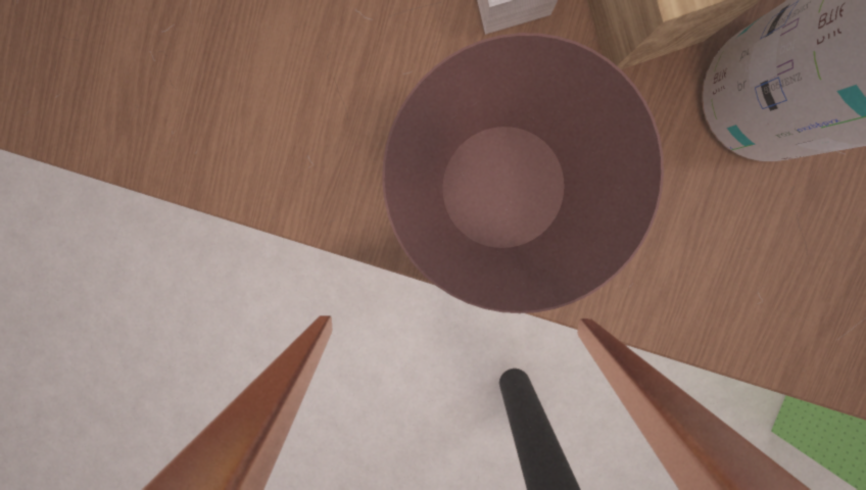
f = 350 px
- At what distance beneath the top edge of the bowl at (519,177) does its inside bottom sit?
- 0.05 m
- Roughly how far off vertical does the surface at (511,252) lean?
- 28°
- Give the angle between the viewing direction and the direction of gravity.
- 6°
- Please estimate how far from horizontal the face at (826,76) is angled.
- 90°
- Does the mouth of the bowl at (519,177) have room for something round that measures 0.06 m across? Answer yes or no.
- Yes
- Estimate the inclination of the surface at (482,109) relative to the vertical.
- 26°
